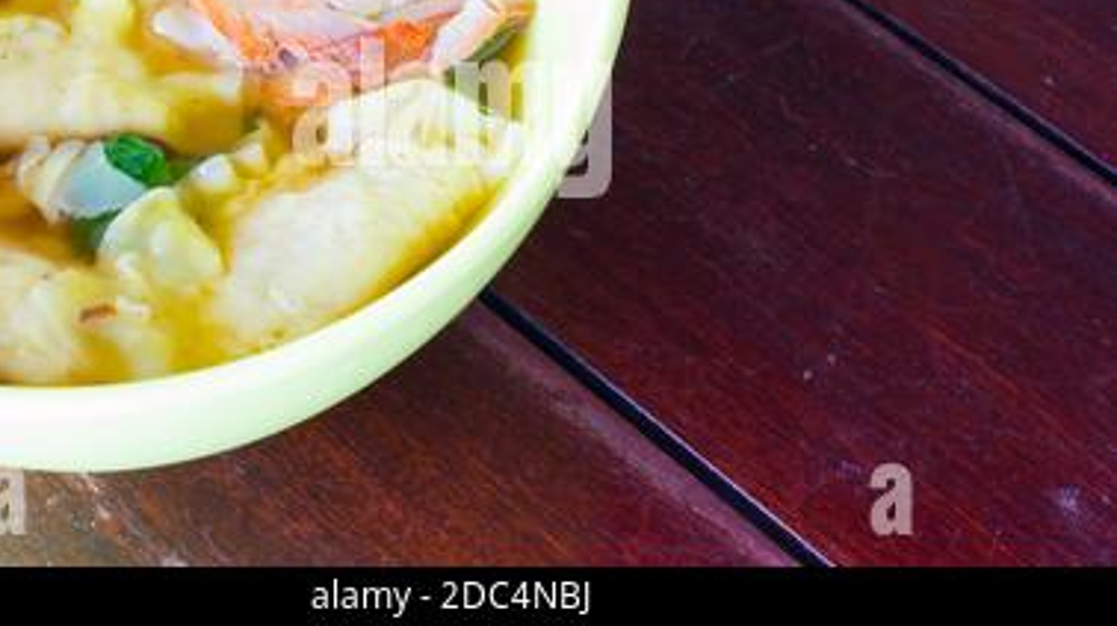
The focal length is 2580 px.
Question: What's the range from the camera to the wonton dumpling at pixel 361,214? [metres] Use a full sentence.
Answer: The camera sees the wonton dumpling at pixel 361,214 at a depth of 0.398 m.

